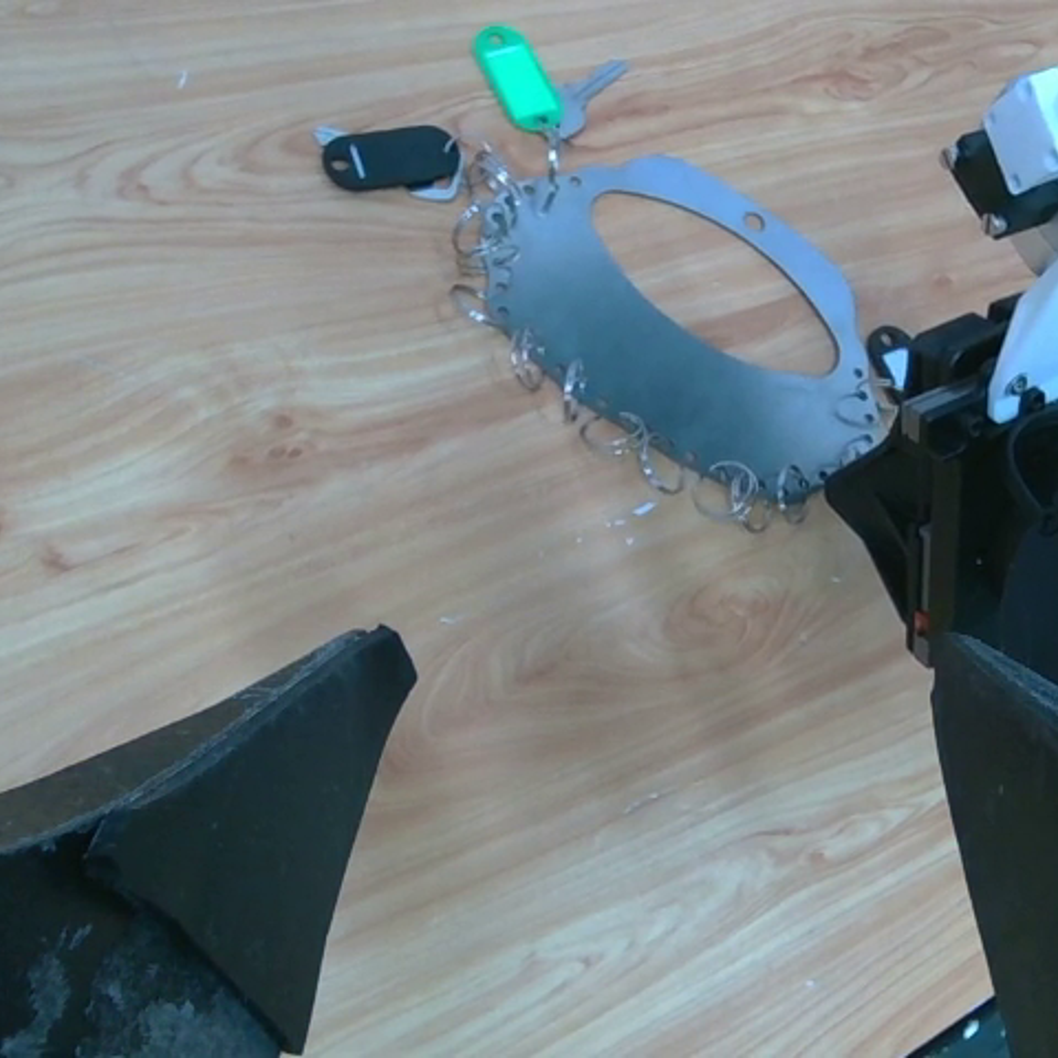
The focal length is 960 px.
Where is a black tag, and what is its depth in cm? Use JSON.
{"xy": [397, 155], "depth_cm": 34.0}
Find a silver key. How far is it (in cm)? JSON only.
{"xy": [580, 89], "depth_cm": 37.6}
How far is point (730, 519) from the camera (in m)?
0.353
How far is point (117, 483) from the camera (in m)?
0.291
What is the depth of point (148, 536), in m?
0.290
